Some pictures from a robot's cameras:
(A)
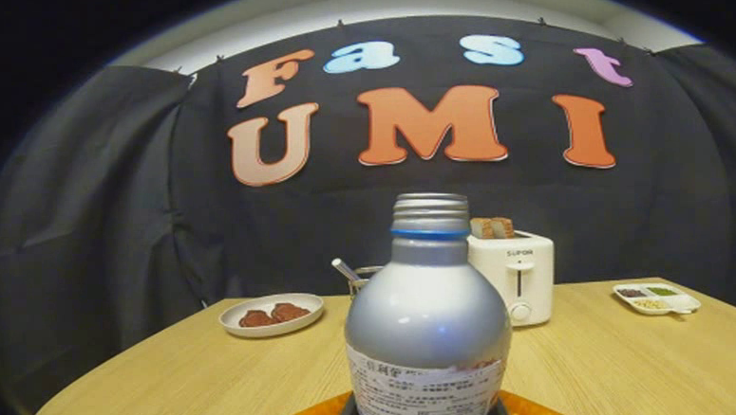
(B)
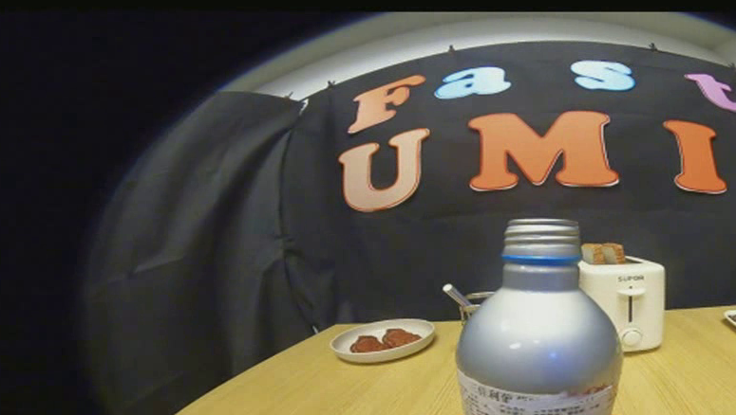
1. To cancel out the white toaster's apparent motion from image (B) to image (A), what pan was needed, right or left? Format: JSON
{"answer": "left"}
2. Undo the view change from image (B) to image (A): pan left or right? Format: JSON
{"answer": "left"}
